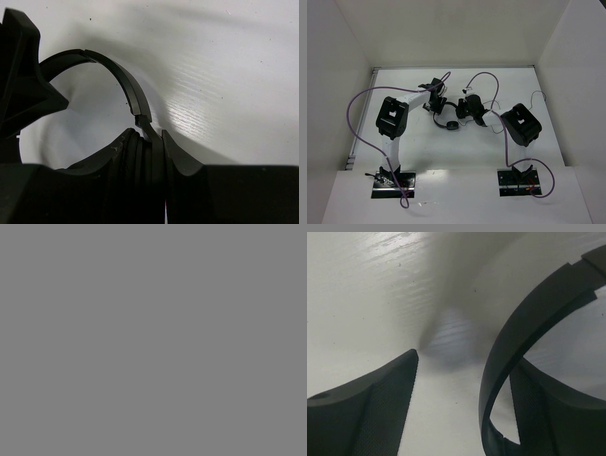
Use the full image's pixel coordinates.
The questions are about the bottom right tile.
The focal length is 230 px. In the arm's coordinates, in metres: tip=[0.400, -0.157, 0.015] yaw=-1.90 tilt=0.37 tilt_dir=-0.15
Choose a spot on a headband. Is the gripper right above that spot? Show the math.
Headband: pixel (518, 343)
Going straight down, the gripper lands at: (462, 349)
Offset right in the image ≈ 0.027 m
Offset up in the image ≈ 0.039 m
Image right, in the arm's axes = (cos(yaw), sin(yaw)) = (cos(-1.90), sin(-1.90)) = (-0.323, -0.946)
Image up, in the arm's axes = (-sin(yaw), cos(yaw)) = (0.946, -0.323)
Move = offset right · image right + offset up · image up = 0.027 · (-0.323, -0.946) + 0.039 · (0.946, -0.323) = (0.028, -0.038) m
Goal = tip + move = (0.400, -0.157) + (0.028, -0.038) = (0.428, -0.195) m
Length of the move = √(0.028² + (-0.038)²) = 0.047 m
Lined up (within 0.02 m)? 0.047 ≥ 0.02, so no
